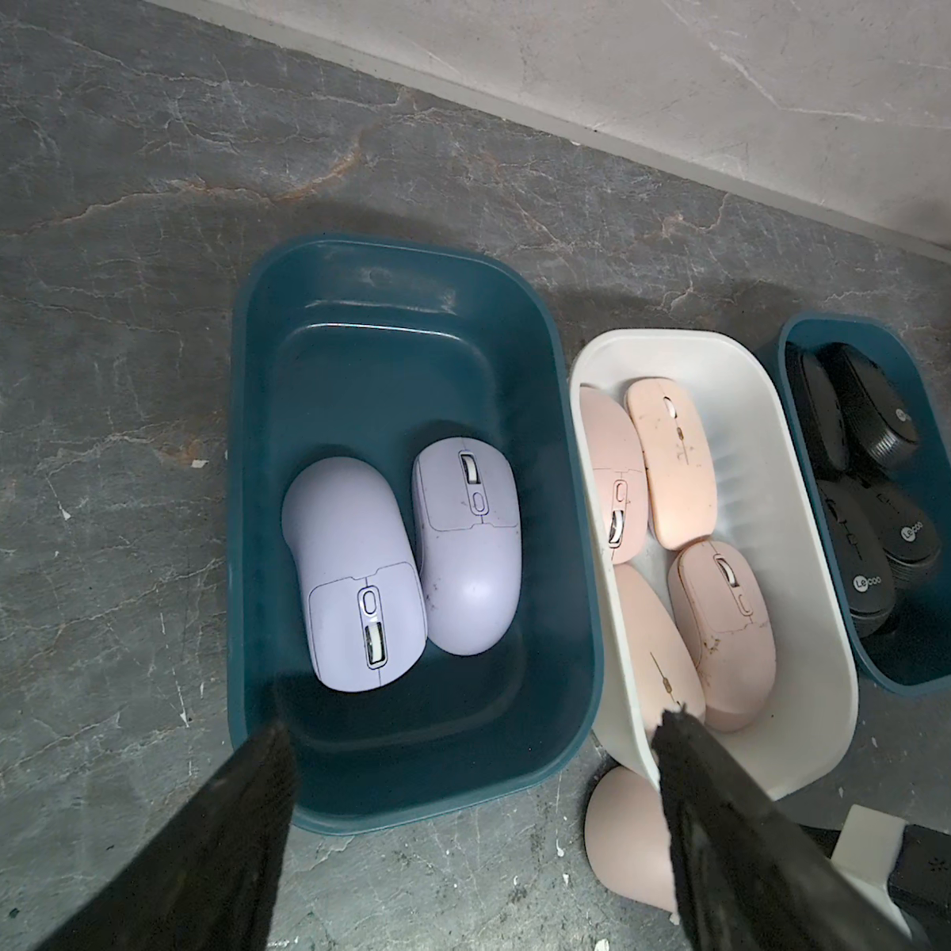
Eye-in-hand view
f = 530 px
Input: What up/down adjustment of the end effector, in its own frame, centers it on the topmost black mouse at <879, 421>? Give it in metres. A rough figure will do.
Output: You'd move 0.07 metres down.
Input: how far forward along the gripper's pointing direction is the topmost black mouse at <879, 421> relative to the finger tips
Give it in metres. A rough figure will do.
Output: The topmost black mouse at <879, 421>: 0.29 metres.
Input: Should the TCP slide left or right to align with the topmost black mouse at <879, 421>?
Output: Going by the photo, right.
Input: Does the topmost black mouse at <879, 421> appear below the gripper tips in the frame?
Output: No.
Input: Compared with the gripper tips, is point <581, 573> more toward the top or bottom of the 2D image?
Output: Point <581, 573> is nearer the top of the 2D image than the gripper tips.
